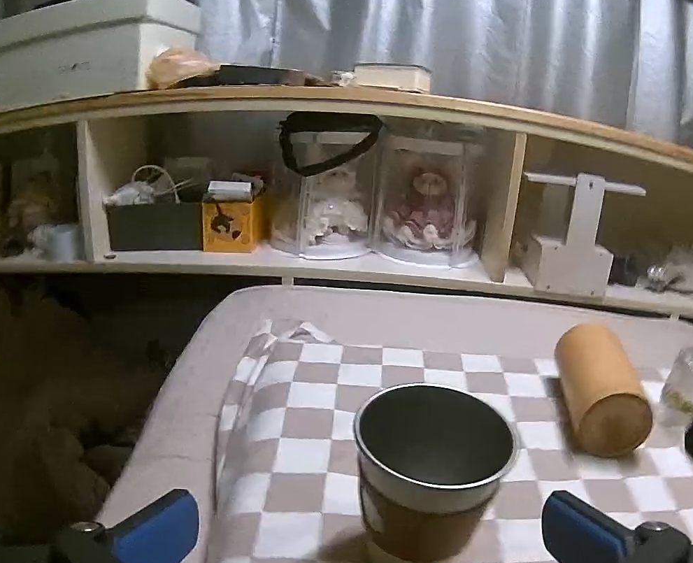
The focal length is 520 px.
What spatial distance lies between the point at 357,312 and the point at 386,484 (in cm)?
47.9

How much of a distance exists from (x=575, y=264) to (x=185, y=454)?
0.643m

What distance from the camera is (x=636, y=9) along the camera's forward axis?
91.0 centimetres

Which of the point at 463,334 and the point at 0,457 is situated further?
the point at 463,334

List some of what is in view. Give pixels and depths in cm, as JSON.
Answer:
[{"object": "checkered cloth", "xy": [512, 373], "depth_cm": 49.2}]

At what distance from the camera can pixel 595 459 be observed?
37.5 cm

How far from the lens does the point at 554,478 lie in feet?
1.164

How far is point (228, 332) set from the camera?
2.164ft

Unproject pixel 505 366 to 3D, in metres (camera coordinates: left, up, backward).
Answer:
(-0.160, -0.083, -0.502)

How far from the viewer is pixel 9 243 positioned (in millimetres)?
908

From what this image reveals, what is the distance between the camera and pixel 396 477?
22.1 centimetres

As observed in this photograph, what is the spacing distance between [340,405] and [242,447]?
8.9 cm

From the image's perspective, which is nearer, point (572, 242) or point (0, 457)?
point (0, 457)

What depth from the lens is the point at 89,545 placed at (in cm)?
7.9

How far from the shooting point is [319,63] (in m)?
1.037

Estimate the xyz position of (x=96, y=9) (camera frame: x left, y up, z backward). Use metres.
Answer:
(0.389, 0.443, -0.673)

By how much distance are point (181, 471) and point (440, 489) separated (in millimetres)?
291
